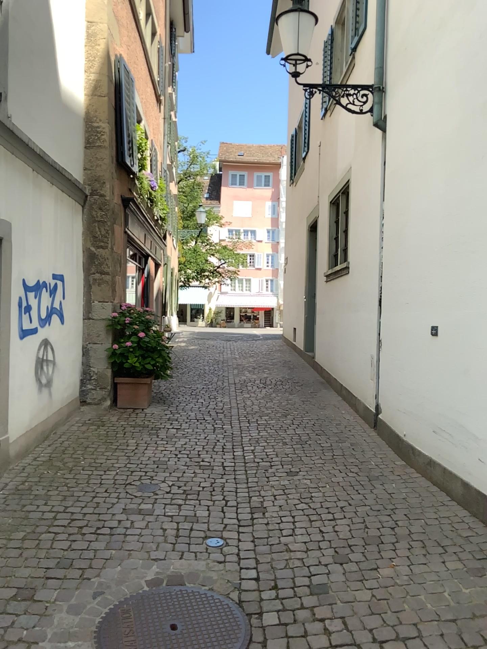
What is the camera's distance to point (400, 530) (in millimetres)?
3457

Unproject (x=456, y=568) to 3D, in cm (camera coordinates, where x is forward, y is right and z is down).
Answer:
(298, 117, 135)

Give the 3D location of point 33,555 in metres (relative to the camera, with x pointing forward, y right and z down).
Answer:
(3.12, -1.22, 1.34)

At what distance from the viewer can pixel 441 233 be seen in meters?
4.22

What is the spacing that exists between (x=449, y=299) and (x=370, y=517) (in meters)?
1.70

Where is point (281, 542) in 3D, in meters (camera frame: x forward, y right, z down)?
(3.37, 0.23, 1.37)

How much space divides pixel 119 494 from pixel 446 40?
168 inches

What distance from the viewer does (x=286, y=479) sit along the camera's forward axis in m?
4.41

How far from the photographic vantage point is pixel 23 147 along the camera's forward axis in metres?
4.59

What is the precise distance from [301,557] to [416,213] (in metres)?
3.04

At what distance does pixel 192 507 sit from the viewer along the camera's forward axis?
12.7ft

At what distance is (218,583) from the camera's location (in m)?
2.94

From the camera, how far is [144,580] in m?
2.94

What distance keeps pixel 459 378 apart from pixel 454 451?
0.54 metres

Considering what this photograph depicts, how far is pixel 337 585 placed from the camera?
287 centimetres

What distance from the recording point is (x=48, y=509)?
3.71 m

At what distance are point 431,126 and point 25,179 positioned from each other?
350 centimetres

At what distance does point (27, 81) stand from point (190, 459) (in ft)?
12.1
